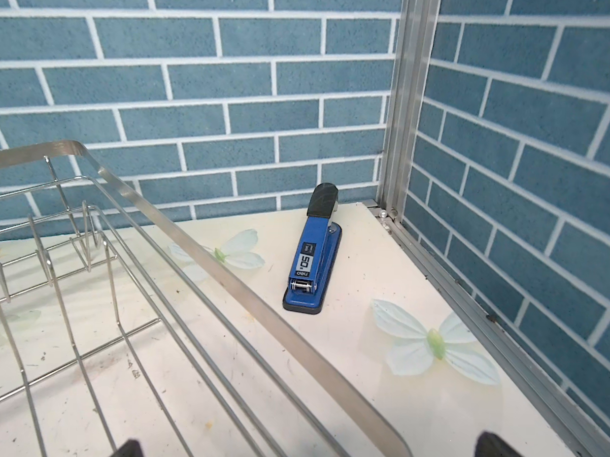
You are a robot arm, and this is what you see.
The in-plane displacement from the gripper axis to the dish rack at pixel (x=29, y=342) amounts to 22.6 cm to the left and 9.1 cm down.
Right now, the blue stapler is 23.4 cm from the gripper tips.
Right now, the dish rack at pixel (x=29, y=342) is 29.1 cm from the gripper tips.
